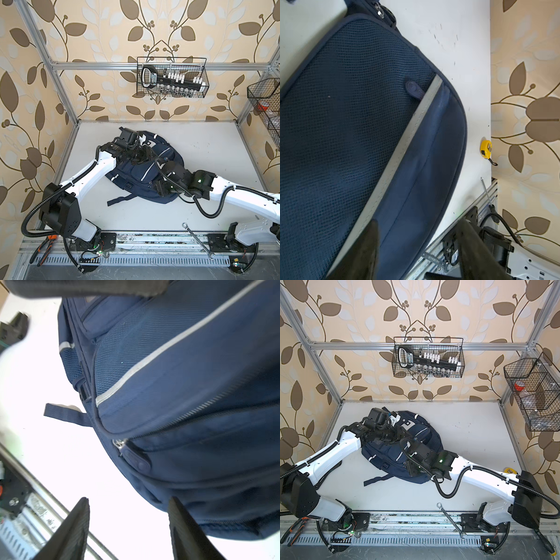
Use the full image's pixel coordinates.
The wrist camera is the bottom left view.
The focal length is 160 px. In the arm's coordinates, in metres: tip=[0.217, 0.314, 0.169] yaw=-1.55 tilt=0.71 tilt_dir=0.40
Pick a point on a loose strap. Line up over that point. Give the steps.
Loose strap: at (64, 414)
Where the gripper would land: (156, 470)
Gap right in the image ≈ -0.173 m
Gap up in the image ≈ 0.092 m
Image right, in the arm's axes = (cos(yaw), sin(yaw)) = (cos(-1.55), sin(-1.55)) = (0.021, -1.000)
Image up, in the arm's axes = (-sin(yaw), cos(yaw)) = (1.000, 0.021)
Move = gap right × image right + gap up × image up = -0.173 × (0.021, -1.000) + 0.092 × (1.000, 0.021) = (0.088, 0.175) m
New position = tip + move = (0.217, 0.314) + (0.088, 0.175) = (0.305, 0.489) m
Length of the move = √(0.088² + 0.175²) = 0.196 m
Lined up already (within 0.02 m)? 0.196 ≥ 0.02, so no
